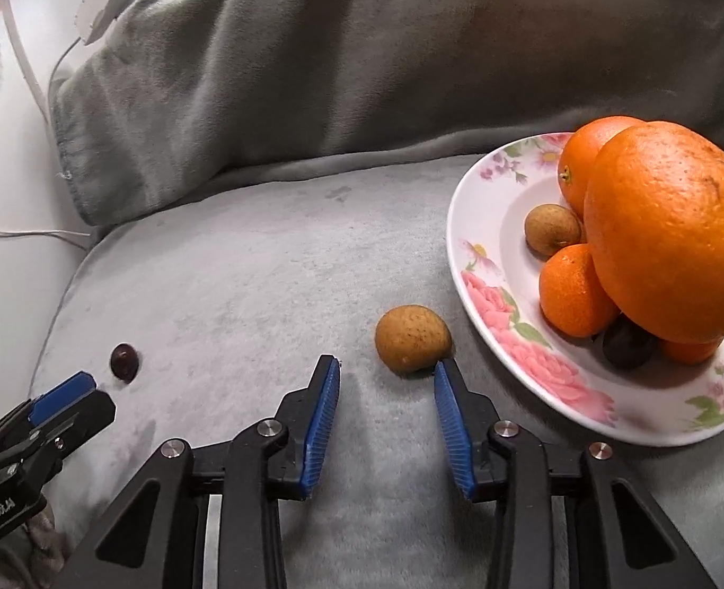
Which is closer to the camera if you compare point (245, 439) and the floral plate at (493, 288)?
Point (245, 439).
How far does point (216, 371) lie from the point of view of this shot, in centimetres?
15.7 centimetres.
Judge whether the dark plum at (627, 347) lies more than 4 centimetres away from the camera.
Yes.
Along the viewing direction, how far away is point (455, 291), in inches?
5.8 inches.
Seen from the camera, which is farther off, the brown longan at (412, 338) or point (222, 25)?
Point (222, 25).
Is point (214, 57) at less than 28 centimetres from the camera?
Yes.
